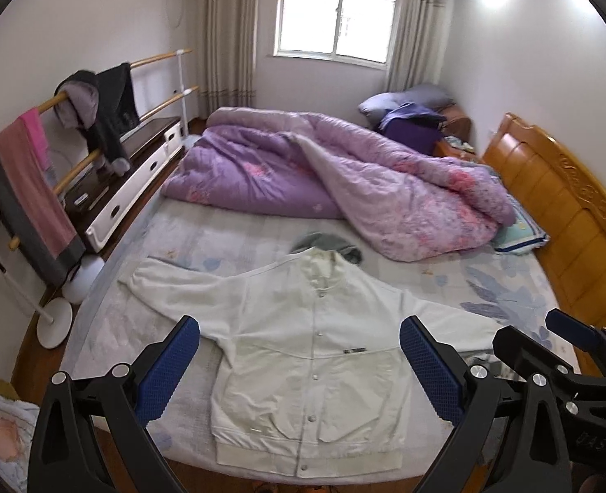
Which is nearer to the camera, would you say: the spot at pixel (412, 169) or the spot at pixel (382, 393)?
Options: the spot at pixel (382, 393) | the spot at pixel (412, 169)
the spot at pixel (382, 393)
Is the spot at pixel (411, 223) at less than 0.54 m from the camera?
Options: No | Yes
No
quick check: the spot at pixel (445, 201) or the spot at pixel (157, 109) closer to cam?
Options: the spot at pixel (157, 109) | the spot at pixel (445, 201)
the spot at pixel (445, 201)
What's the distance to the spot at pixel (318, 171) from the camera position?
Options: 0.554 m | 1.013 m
1.013 m
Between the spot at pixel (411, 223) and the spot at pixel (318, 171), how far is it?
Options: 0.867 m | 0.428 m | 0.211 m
0.428 m
